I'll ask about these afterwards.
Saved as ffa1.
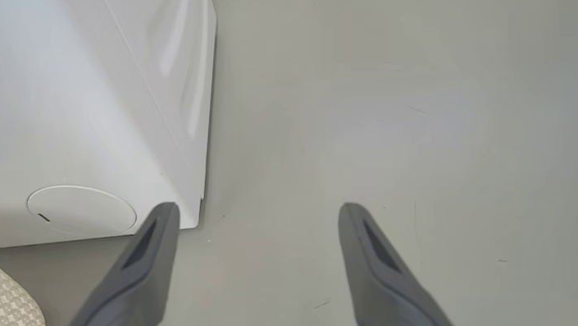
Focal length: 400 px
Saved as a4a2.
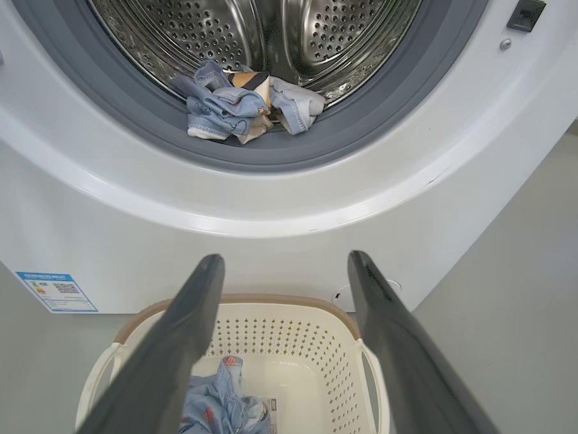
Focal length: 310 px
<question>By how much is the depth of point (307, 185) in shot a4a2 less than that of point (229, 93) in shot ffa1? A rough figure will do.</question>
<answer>248 mm</answer>
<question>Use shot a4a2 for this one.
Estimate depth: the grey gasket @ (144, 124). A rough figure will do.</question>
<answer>254 mm</answer>
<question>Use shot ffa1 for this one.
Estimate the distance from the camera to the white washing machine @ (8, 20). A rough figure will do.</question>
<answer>208 mm</answer>
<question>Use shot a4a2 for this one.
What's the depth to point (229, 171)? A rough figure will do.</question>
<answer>301 mm</answer>
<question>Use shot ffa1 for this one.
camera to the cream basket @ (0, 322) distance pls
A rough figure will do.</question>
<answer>314 mm</answer>
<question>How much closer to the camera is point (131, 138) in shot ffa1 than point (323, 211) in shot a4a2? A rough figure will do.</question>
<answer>46 mm</answer>
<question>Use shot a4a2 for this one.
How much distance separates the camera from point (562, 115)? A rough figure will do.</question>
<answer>253 mm</answer>
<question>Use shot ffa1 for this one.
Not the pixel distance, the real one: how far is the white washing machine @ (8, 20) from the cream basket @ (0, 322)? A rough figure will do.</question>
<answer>251 mm</answer>
